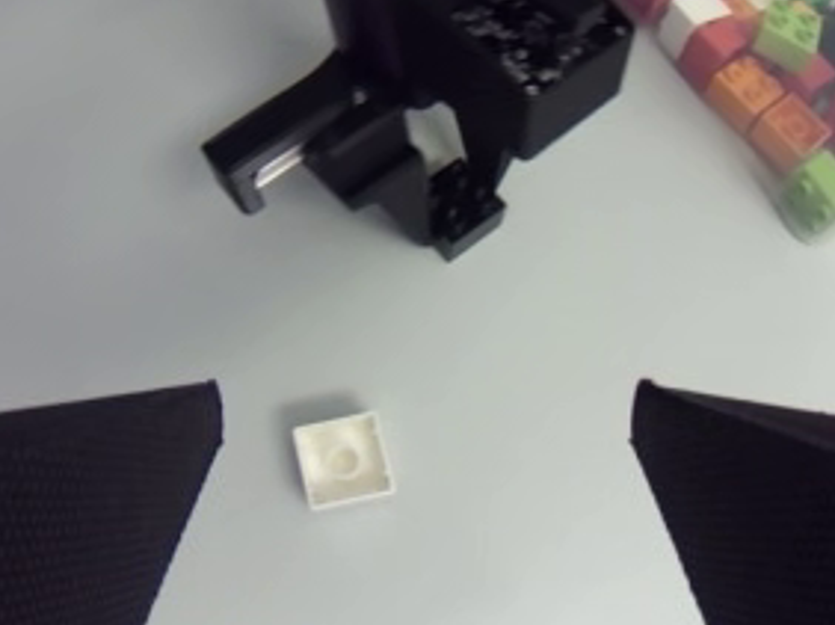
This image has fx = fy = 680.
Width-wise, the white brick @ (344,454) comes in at 0.032 m.
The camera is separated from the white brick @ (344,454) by 0.236 m.
